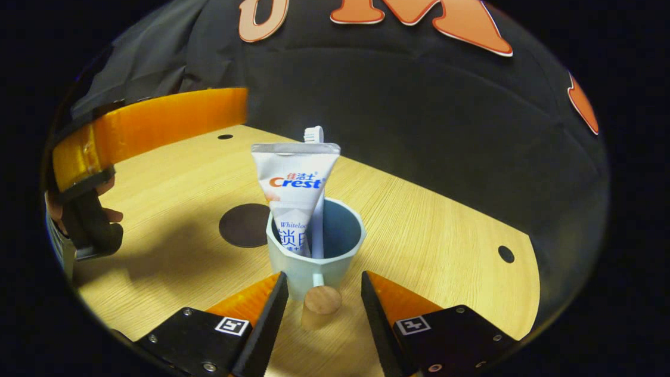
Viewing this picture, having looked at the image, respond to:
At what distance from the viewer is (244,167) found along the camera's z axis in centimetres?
41.1

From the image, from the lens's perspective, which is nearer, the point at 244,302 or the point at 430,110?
the point at 244,302

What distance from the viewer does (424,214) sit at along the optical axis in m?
0.340

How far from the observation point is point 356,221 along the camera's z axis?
0.161 meters

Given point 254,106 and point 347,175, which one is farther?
point 254,106

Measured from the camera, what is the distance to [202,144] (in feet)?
1.714

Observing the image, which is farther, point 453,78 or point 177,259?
point 453,78

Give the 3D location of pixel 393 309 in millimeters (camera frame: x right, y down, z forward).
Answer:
(36, 79, 87)

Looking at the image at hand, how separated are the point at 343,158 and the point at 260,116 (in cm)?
34.2

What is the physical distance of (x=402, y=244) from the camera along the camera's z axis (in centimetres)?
26.5

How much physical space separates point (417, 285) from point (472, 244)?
16.2 cm

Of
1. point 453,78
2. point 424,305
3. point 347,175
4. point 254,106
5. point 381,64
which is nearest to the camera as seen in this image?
point 424,305

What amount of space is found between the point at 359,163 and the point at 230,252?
0.374 m

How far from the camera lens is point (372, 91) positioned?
35.1 cm

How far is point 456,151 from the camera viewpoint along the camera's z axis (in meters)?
0.329

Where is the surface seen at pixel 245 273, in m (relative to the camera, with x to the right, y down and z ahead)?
(-0.104, 0.113, 0.186)

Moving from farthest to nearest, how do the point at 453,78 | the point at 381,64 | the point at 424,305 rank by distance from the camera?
the point at 381,64, the point at 453,78, the point at 424,305

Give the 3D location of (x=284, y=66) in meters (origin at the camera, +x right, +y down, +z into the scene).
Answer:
(-0.129, -0.373, 0.402)

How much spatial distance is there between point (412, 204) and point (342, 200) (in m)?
0.145

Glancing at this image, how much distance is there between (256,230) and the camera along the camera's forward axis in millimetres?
251

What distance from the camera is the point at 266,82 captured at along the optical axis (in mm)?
466

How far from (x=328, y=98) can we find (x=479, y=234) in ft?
1.578

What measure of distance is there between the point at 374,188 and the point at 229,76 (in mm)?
681
